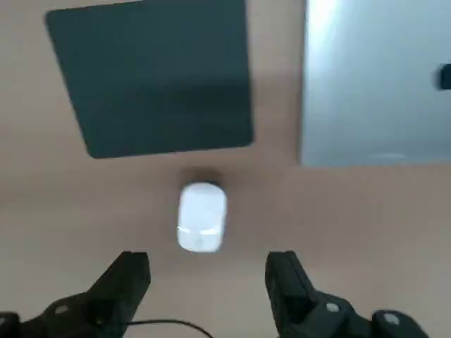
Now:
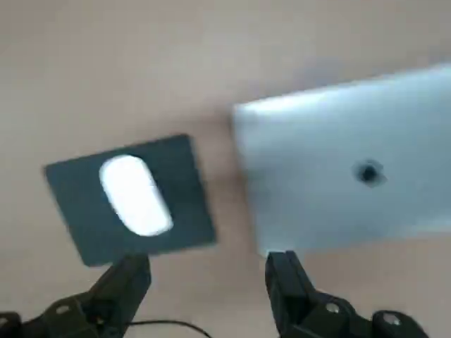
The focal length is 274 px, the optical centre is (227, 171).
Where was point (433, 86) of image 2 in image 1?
out of view
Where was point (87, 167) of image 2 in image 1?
[102, 23]
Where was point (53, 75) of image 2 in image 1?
out of view
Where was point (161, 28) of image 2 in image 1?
out of view
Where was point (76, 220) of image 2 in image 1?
[83, 94]
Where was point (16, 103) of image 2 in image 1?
out of view
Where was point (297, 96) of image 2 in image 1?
out of view
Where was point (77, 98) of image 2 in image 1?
out of view
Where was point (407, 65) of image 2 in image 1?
out of view
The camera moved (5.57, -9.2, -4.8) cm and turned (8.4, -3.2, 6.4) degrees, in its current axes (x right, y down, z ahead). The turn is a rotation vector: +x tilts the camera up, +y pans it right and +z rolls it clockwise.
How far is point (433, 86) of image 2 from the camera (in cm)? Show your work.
Match in image 1: out of view, so can't triangulate
Depth by eye ≈ 30.9 cm
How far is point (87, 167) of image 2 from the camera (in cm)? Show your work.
Match in image 1: (102, 23)
Lens distortion: small
Without the rotation = (102, 23) rotated by (-8.4, 3.2, -6.4) degrees = (115, 87)
Disparity in y = 87 - 167 = -80 px
Pixels from centre = 87 - 171 = -84 px
Depth = (focal length · move down - pixels from centre · move ahead) / disparity = (274 · (-9.2) - (-84) · (-4.8)) / (-80) = (-2520.8 - 403.2) / (-80) = -2924 / (-80) = 36.5 cm
